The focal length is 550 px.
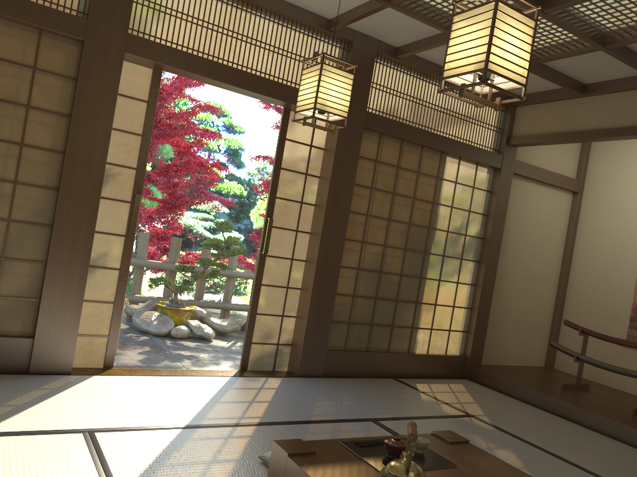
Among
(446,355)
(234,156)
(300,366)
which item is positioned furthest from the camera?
(234,156)

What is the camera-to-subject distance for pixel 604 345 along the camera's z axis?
602 centimetres

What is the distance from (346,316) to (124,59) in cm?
278

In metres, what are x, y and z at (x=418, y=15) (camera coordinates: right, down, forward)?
(0.73, -1.63, 4.01)

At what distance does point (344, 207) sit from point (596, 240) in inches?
130

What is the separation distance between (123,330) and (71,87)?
2925 millimetres

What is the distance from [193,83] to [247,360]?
3.22 m

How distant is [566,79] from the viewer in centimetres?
493

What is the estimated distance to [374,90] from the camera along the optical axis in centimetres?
496

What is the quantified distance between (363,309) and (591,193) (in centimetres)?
327

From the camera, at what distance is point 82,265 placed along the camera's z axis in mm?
3731

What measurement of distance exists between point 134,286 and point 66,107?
3.35m

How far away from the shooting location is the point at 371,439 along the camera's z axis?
2462mm

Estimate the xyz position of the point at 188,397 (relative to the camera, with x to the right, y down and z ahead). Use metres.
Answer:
(-0.87, 1.06, 3.67)

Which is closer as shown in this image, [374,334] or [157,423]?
[157,423]

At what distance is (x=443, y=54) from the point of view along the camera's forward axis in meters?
4.92

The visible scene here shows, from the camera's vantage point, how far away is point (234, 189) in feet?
35.8

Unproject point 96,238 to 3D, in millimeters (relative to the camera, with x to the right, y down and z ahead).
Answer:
(-1591, -2, 3958)

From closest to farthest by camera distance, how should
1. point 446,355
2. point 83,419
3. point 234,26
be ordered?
point 83,419
point 234,26
point 446,355

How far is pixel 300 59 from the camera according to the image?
4548 millimetres

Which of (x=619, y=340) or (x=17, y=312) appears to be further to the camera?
(x=619, y=340)

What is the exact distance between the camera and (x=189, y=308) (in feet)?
20.5
